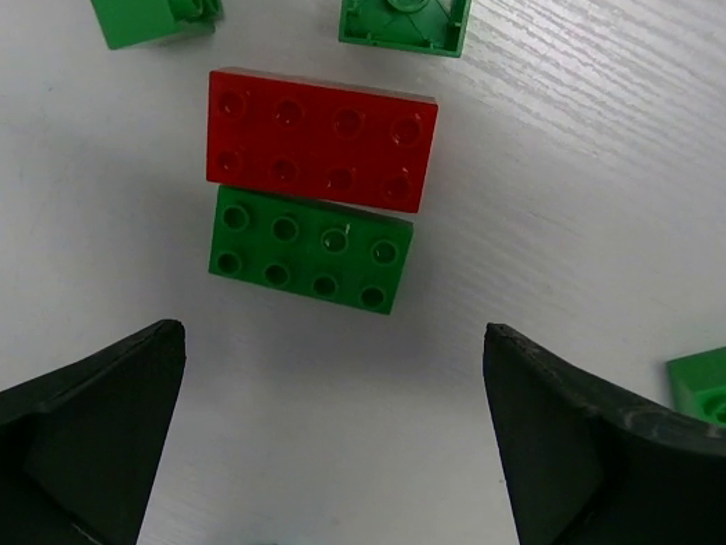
How much is the distance from the spot at <107, 151> to the long green brick at <309, 249>?
=> The estimated distance from the long green brick at <309, 249> to the spot at <107, 151> is 7 cm.
30 cm: is the long green brick at <309, 249> farther than that from the camera?
=> Nope
What's the spatial distance between the spot at <320, 57> and the spot at <174, 74>?
=> The distance from the spot at <320, 57> to the spot at <174, 74> is 5 cm.
Please report the distance between the lens and the spot at <512, 139>.
=> The depth at the spot at <512, 139> is 17 cm.
What's the depth to the spot at <173, 342>?
=> The estimated depth of the spot at <173, 342> from the camera is 14 cm.
Which object has the greater depth, the spot at <123, 542> or the spot at <57, 173>?
=> Of the two, the spot at <123, 542> and the spot at <57, 173>, the farther is the spot at <57, 173>.
Work out how far the spot at <107, 151> is from the camera's viewpoint.
=> The distance between the lens and the spot at <107, 151> is 18 cm.
the depth at the spot at <320, 57>?
=> The spot at <320, 57> lies at roughly 16 cm from the camera.
